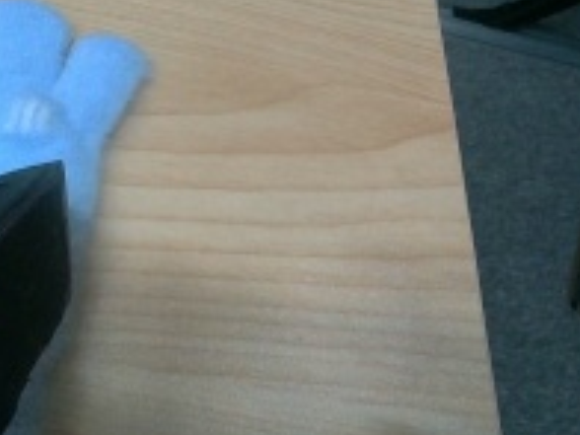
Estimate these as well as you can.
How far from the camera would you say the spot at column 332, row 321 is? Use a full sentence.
The spot at column 332, row 321 has a depth from the camera of 13.0 cm.
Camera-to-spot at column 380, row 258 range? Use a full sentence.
The z-distance from the camera to the spot at column 380, row 258 is 14.1 cm.
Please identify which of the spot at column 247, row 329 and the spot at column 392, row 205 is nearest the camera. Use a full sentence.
When the spot at column 247, row 329 and the spot at column 392, row 205 are compared by distance to the camera, the closer is the spot at column 247, row 329.
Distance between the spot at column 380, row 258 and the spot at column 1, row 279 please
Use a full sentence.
The vector from the spot at column 380, row 258 to the spot at column 1, row 279 has a length of 8.6 cm.
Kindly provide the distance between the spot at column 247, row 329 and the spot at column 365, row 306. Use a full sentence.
Taking depth into account, the spot at column 247, row 329 and the spot at column 365, row 306 are 2.5 cm apart.
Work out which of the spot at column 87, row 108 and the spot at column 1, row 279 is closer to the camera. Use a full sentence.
Out of the spot at column 87, row 108 and the spot at column 1, row 279, closest to the camera is the spot at column 1, row 279.
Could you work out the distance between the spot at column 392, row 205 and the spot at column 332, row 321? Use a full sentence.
Between the spot at column 392, row 205 and the spot at column 332, row 321, the distance is 3.5 cm.
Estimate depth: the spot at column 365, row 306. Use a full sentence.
From the lens, the spot at column 365, row 306 is about 13.4 cm away.
